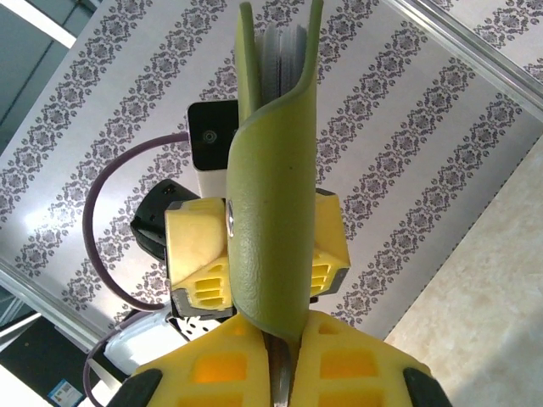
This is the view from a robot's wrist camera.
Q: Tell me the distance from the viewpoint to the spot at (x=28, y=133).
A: approximately 77 centimeters
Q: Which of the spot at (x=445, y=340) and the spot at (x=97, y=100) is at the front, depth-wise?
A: the spot at (x=445, y=340)
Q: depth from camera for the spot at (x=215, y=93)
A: approximately 75 centimeters
